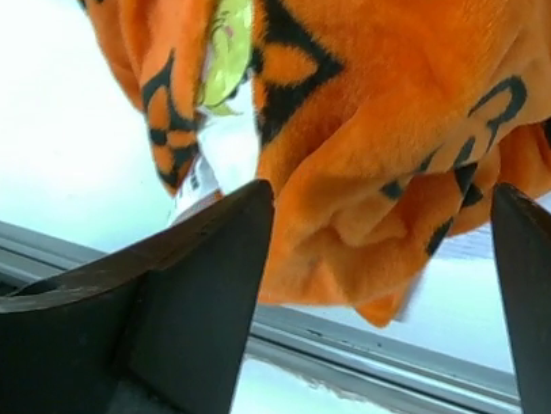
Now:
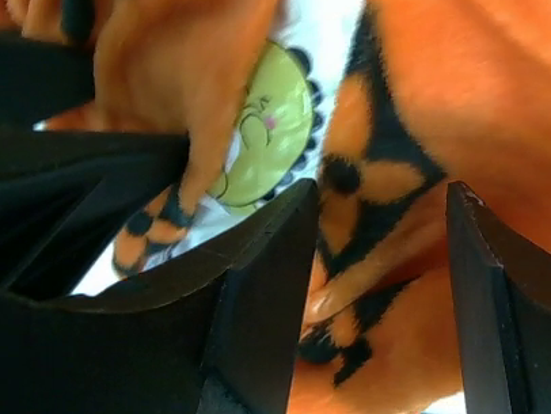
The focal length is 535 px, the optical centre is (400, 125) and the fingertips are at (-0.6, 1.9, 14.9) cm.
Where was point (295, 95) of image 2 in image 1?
[241, 8]
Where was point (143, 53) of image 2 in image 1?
out of view
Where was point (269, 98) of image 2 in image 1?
[228, 11]
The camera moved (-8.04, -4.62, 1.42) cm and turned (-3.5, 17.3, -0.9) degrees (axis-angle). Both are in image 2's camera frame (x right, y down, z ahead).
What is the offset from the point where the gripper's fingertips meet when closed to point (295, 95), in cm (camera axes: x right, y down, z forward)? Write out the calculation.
Same point in image 1: (241, 8)
Lens distortion: small
Without the rotation = (241, 8) rotated by (3.5, -17.3, 0.9) degrees = (39, -52)
Parallax in x = 39 − 295 = -256 px
Pixels from centre = 39 − 400 = -361 px
Depth = (focal length × move right − pixels from centre × move ahead) ÷ parallax = (535 × (-8.04) − (-361) × 1.42) ÷ (-256) = (-4301.4 − (-512.62)) ÷ (-256) = -3788.78 ÷ (-256) = 14.8 cm
Right of the camera = (x − centre x) × depth ÷ focal length = (295 − 400) × 14.8 ÷ 535 = -2.9 cm
Down from the camera = (y − centre y) × depth ÷ focal length = (95 − 125) × 14.8 ÷ 535 = -0.8 cm
Offset = (right, down, depth) − fingertips = (-2.9, -0.8, 14.8) − (-0.6, 1.9, 14.9) = (-2.3, -2.7, -0.1) cm
Would the fingertips close on that exact spot? no
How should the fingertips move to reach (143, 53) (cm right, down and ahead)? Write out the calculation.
Same point in image 1: out of view, so can't triangulate
Depth by eye ≈ 15.7 cm
Right of the camera = (x − centre x) × depth ÷ focal length = (143 − 400) × 15.7 ÷ 535 = -7.5 cm
Down from the camera = (y − centre y) × depth ÷ focal length = (53 − 125) × 15.7 ÷ 535 = -2.1 cm
Offset = (right, down, depth) − fingertips = (-7.5, -2.1, 15.7) − (-0.6, 1.9, 14.9) = (-6.9, -4.0, 0.8) cm
Would the fingertips close on that exact spot? no
